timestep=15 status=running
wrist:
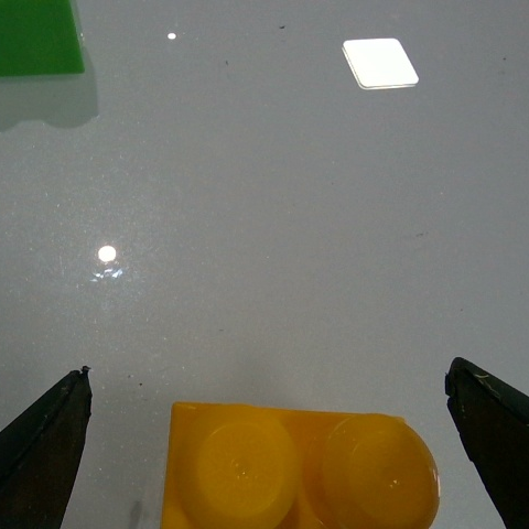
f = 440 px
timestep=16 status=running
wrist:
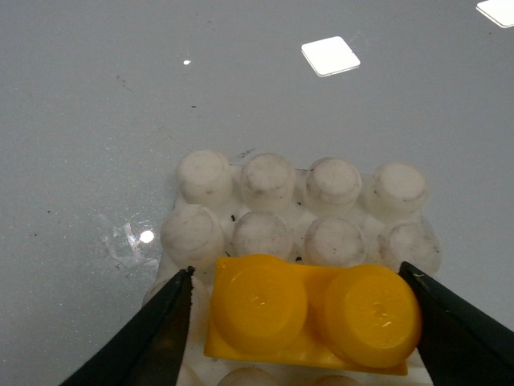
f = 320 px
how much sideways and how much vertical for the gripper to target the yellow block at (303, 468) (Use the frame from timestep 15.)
right 1.1 cm; down 2.0 cm
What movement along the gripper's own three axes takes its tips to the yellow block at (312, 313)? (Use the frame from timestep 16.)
right 0.7 cm; down 0.4 cm; back 1.5 cm
